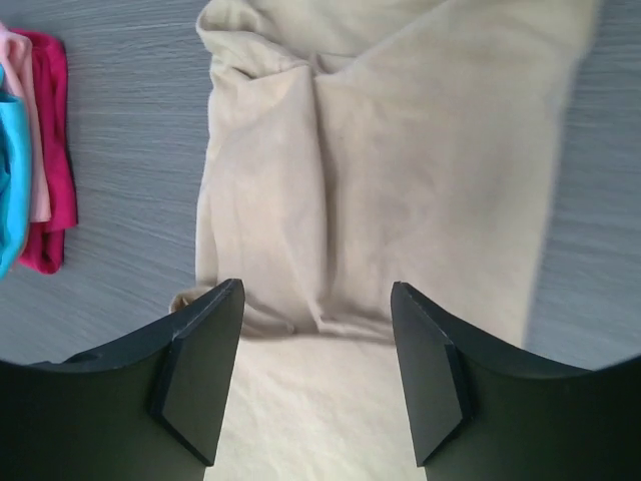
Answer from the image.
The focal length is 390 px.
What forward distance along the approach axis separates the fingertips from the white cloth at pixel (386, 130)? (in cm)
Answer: 11.6cm.
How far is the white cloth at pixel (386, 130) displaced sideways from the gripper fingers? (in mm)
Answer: Right 40mm.
